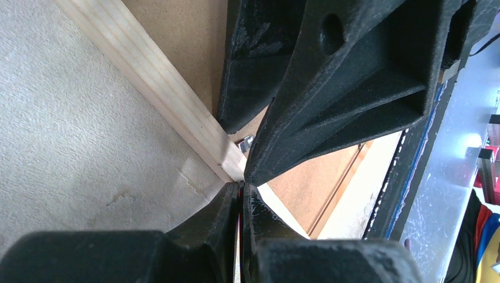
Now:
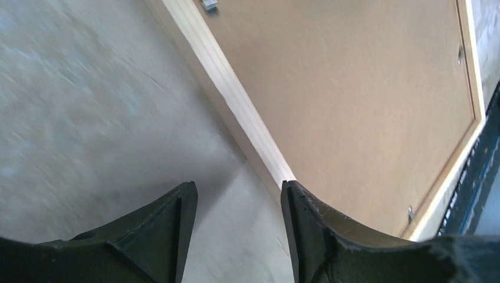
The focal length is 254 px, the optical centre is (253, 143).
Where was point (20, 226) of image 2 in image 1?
out of view
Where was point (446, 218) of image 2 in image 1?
[401, 145]
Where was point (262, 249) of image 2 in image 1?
[152, 183]
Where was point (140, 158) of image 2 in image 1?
out of view
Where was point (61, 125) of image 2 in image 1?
out of view
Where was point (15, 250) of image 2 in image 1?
on the gripper
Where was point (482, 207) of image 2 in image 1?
[436, 133]
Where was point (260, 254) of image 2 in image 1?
[149, 190]
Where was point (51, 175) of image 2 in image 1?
out of view
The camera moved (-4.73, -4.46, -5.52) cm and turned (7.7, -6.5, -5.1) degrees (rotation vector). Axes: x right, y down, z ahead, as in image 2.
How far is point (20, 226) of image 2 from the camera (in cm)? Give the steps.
In image 1: out of view, so can't triangulate
Depth: about 11.3 cm
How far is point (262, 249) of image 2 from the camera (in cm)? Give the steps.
In image 1: (152, 183)
Lens distortion: small
Without the rotation = (152, 183) rotated by (-7.7, 6.5, 5.1) degrees = (177, 209)
Parallax in x = 177 - 262 = -85 px
Pixels from centre = 177 - 253 = -76 px
Depth = (focal length * move right - pixels from centre * move ahead) / parallax = (254 * (-4.73) - (-76) * (-5.52)) / (-85) = (-1201.42 - 419.52) / (-85) = -1620.94 / (-85) = 19.1 cm
